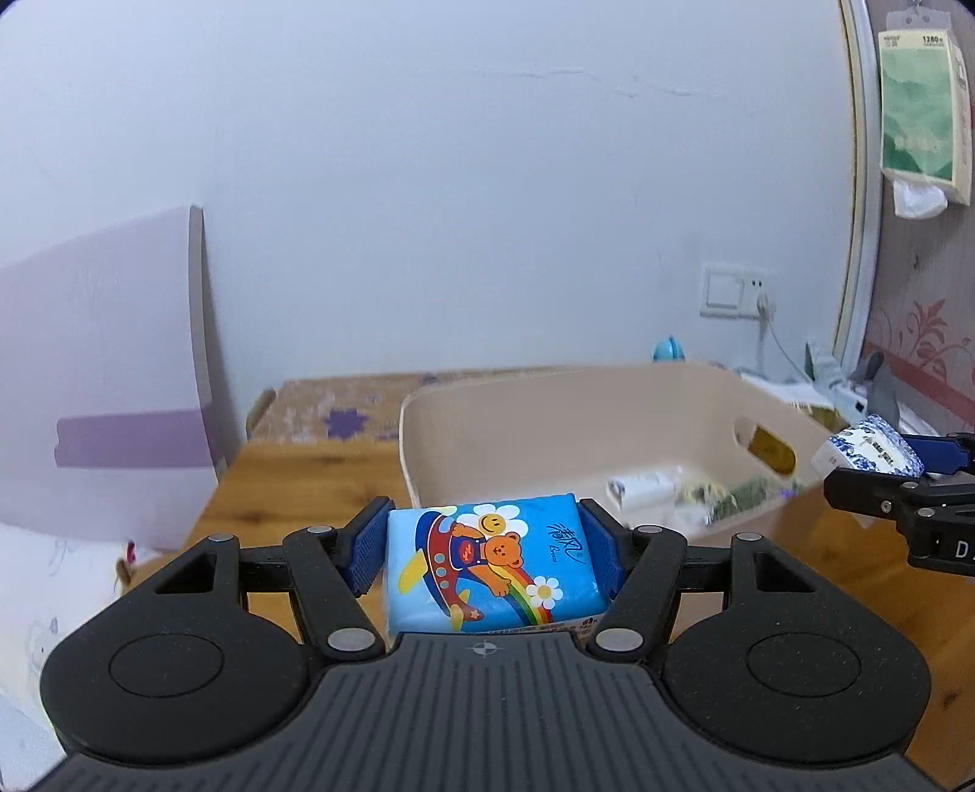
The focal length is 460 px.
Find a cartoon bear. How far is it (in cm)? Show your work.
Position in the image: (475, 554)
Endpoints: (450, 555), (520, 567)
Span in pixels = sqrt((520 - 450)^2 + (567 - 555)^2) = 71 px
True span: about 1.9 cm
Depth = focal length * true span / span in pixels = 460 * 1.9 / 71 = 12.3 cm
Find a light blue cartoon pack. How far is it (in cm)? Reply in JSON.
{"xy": [506, 565], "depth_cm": 11.7}
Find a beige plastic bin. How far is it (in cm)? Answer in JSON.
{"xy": [503, 438], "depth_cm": 37.6}
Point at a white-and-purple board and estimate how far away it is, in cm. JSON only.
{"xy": [109, 449], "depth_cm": 54.3}
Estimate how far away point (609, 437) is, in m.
0.41
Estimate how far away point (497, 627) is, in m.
0.10
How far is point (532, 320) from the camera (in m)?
0.67
